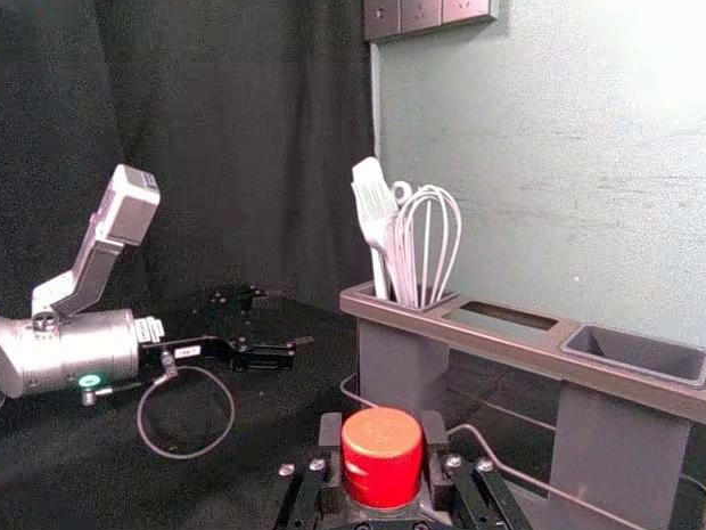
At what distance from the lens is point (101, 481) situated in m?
0.382

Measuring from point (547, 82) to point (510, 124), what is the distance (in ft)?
0.283

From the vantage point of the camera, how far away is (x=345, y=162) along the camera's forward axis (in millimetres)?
946

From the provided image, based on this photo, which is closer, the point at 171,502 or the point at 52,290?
the point at 52,290

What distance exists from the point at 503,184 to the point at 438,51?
0.916 ft

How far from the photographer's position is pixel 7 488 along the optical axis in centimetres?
38.1

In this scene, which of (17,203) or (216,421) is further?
(17,203)

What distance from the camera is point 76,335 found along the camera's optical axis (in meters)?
0.336

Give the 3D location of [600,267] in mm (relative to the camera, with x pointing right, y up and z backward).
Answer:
(415, -4, -749)

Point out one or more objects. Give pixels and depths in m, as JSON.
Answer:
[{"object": "red cap", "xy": [382, 458], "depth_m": 0.135}]

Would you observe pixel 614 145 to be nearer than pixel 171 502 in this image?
No

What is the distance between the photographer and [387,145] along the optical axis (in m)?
0.963

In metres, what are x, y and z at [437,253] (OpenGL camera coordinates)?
(0.177, 0.024, -0.942)

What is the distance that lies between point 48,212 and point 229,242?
302mm

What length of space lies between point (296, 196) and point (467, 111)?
0.373 meters

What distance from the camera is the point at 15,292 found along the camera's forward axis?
2.220 ft

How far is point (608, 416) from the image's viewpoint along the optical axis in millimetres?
235

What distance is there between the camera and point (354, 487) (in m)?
0.141
